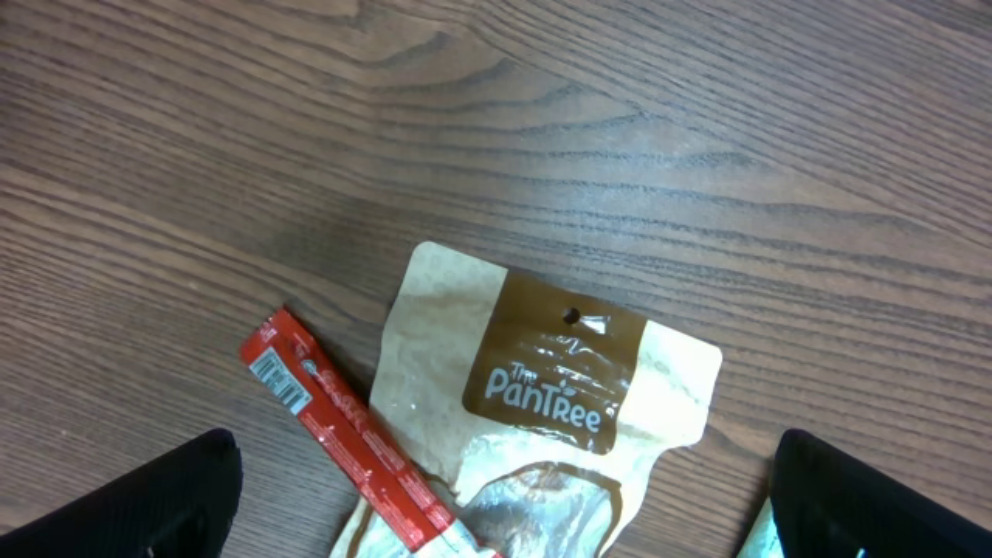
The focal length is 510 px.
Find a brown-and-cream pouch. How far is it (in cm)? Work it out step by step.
Location: (538, 389)
Edges: (379, 367), (654, 464)
Span in pixels = sqrt((654 - 379)^2 + (464 - 367)^2) = 292 px
Real span: about 13.6 cm
Depth = focal length * real span / span in pixels = 510 * 13.6 / 292 = 23.8 cm
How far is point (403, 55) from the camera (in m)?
0.22
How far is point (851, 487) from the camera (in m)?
0.07
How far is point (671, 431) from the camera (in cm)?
23.0
